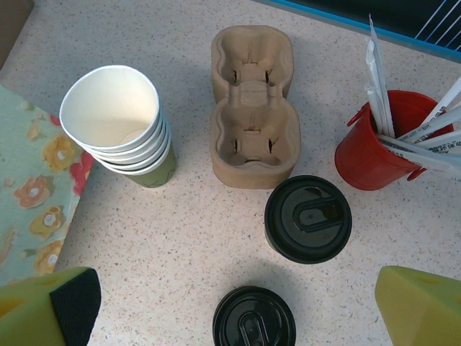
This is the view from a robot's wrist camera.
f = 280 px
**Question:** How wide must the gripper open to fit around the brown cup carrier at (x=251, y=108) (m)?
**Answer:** Roughly 0.09m.

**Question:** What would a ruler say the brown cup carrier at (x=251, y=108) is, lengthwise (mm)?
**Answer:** I make the brown cup carrier at (x=251, y=108) about 221mm.

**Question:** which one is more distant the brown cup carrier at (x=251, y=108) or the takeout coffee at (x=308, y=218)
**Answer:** the brown cup carrier

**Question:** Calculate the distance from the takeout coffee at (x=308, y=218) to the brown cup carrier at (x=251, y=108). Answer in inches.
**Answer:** They're about 6in apart.

